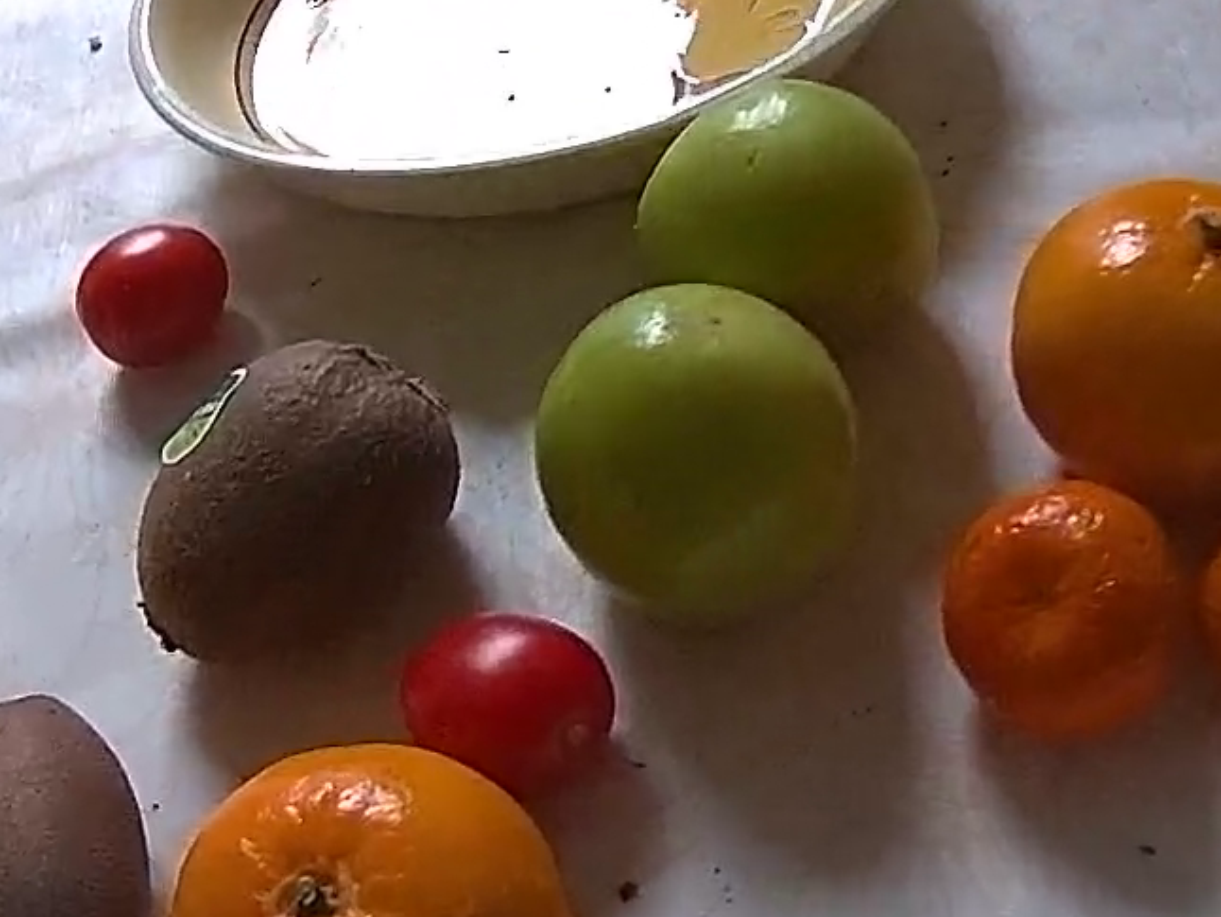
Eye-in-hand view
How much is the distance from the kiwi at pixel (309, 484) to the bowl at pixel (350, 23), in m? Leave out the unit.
0.179

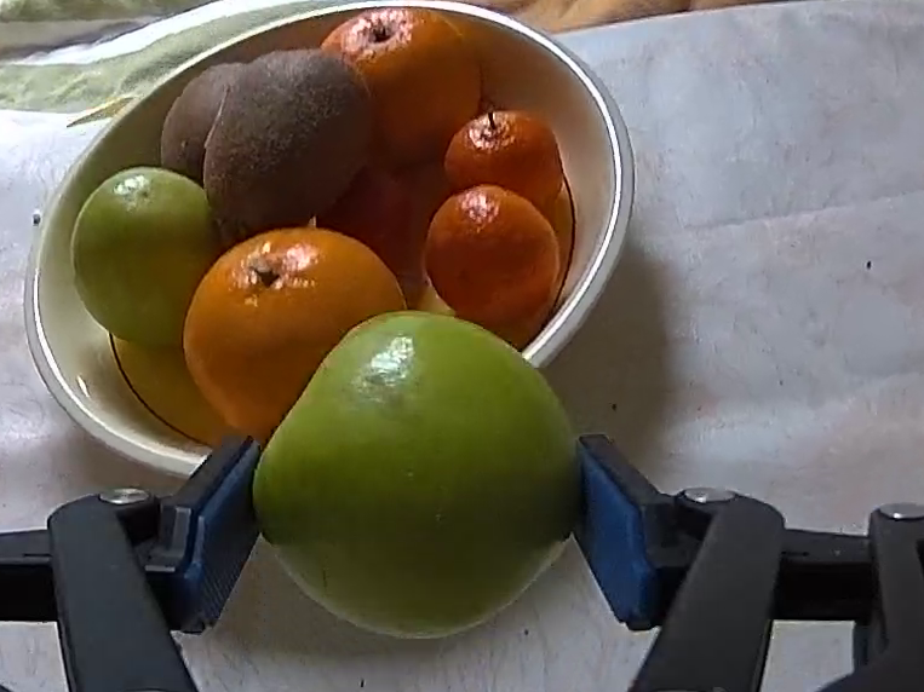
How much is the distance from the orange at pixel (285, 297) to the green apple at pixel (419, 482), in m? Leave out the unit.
0.121

